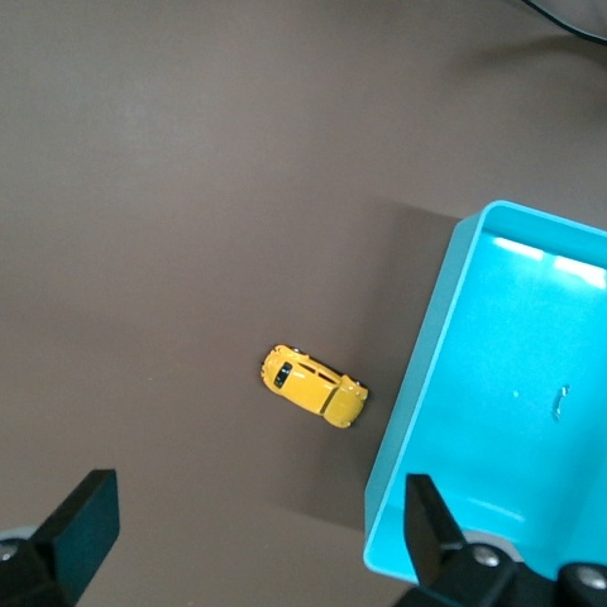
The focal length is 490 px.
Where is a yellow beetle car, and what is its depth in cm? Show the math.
Position in the image: (326, 392)
Endpoints: (266, 359), (359, 411)
Apparent span = √((359 - 266)² + (411 - 359)²) = 107 px
Actual span ≈ 10.2 cm
Depth = focal length · actual span / apparent span = 490 · 10.2 / 107 = 46.7 cm
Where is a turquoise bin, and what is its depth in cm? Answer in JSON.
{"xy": [545, 410], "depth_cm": 48.7}
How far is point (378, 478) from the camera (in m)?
0.435
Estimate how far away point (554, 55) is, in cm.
44.7
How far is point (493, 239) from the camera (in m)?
0.469
